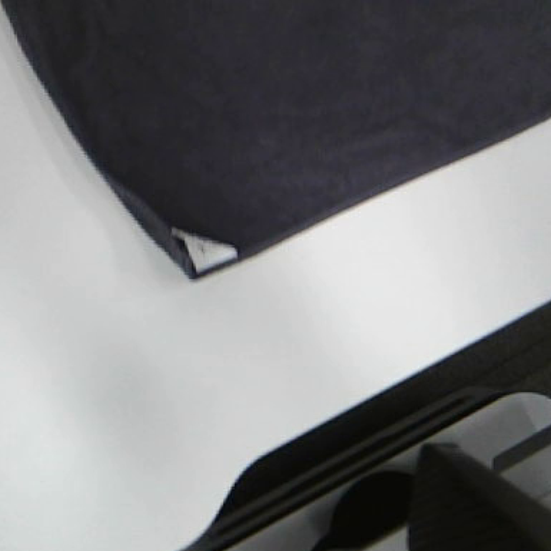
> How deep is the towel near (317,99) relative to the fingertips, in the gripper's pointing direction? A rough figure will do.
0.33 metres.
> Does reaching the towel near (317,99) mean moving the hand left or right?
Pretty sure it's right.
